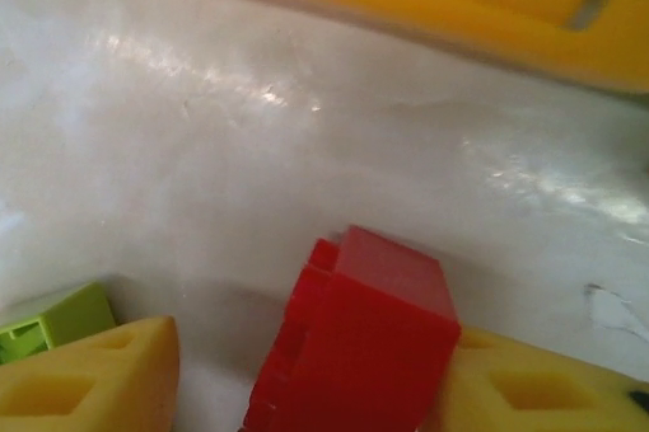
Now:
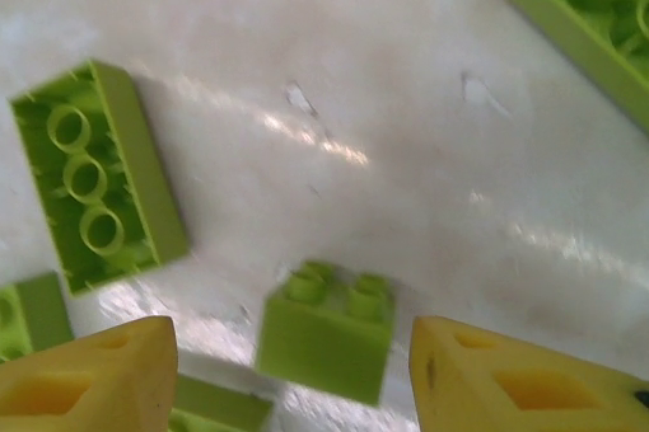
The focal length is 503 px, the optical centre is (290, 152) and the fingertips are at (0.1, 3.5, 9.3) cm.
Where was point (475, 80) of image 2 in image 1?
[606, 294]
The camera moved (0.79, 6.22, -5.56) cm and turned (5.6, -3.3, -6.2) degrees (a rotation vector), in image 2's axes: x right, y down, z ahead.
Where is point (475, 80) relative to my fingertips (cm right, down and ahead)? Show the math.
In image 1: (606, 294)
Lens distortion: small
Corrected for the turn = (606, 294) rotated by (-5.6, 3.3, 6.2) degrees = (639, 394)
Disparity in y = 394 - 80 = 314 px
Pixels from centre = 394 - 152 = 242 px
Depth = (focal length · move down - pixels from centre · move ahead) / disparity = (503 · 6.22 - 242 · (-5.56)) / 314 = (3128.66 - (-1345.52)) / 314 = 4474.18 / 314 = 14.2 cm
Right of the camera = (x - centre x) · depth / focal length = (475 - 290) · 14.2 / 503 = 5.2 cm
Down from the camera = (y - centre y) · depth / focal length = (80 - 152) · 14.2 / 503 = -2.0 cm
From the fingertips = (right, down, depth) - fingertips = (5.2, -2.0, 14.2) - (0.1, 3.5, 9.3) = (5.1, -5.5, 4.9) cm
Is that point where the fingertips would close? no
